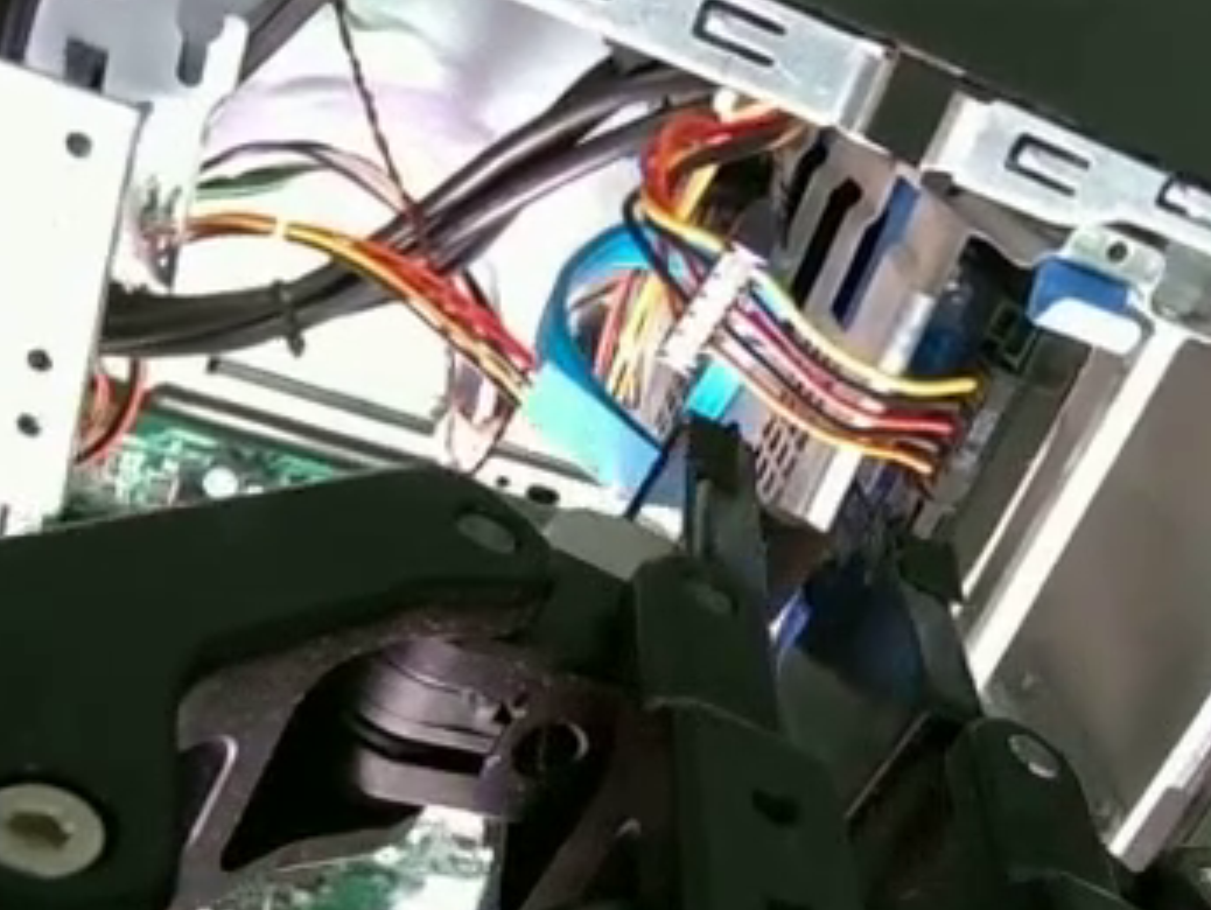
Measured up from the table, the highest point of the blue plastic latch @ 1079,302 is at 6.3 in.
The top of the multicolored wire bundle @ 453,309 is 2.6 in above the table.
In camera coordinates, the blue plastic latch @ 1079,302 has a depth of 8.2 in.
